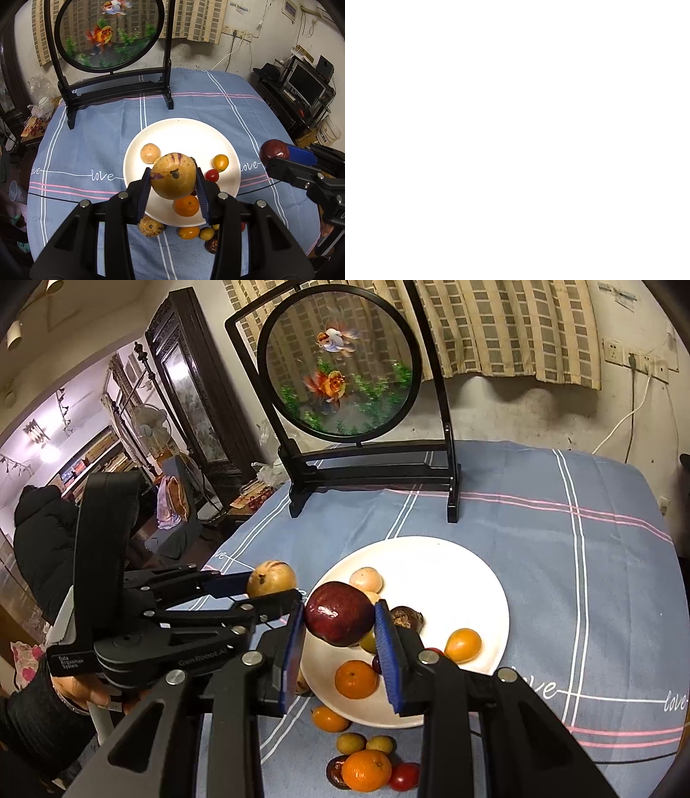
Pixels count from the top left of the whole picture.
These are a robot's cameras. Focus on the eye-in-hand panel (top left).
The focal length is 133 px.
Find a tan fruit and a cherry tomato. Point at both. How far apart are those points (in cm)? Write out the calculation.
Tan fruit: pixel (150, 153), depth ≈ 27.5 cm
Cherry tomato: pixel (212, 175), depth ≈ 25.6 cm
Offset in the image plane ≈ 13.5 cm
Depth offset = 27.5 - 25.6 = 1.9 cm
Straight-line distance = sqrt(offset in the image plane^2 + depth offset^2) = sqrt(13.5^2 + 1.9^2) = 13.6 cm
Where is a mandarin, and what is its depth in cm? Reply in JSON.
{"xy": [186, 205], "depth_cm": 21.0}
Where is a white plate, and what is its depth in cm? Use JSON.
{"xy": [183, 131], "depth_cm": 34.0}
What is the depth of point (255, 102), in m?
0.462
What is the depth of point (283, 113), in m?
0.763
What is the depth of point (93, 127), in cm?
34.0
